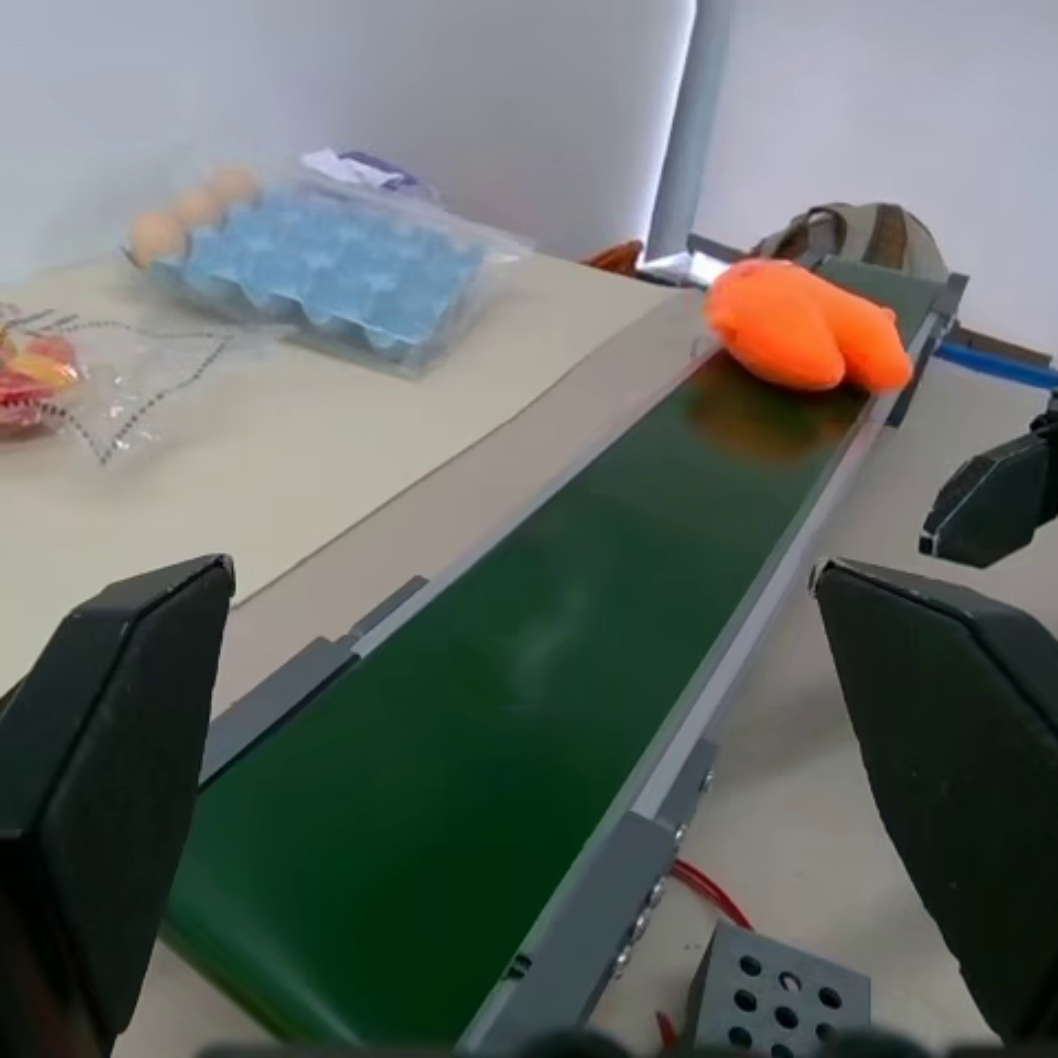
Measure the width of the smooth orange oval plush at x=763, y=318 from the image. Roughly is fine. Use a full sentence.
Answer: To grasp the smooth orange oval plush at x=763, y=318, the gripper must open about 4cm.
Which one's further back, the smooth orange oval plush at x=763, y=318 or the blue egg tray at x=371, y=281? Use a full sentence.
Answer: From the camera's viewpoint, the farther of the smooth orange oval plush at x=763, y=318 and the blue egg tray at x=371, y=281 is the blue egg tray.
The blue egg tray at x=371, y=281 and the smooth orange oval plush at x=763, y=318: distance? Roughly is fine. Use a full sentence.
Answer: As the crow flies, the blue egg tray at x=371, y=281 to the smooth orange oval plush at x=763, y=318 is 28cm.
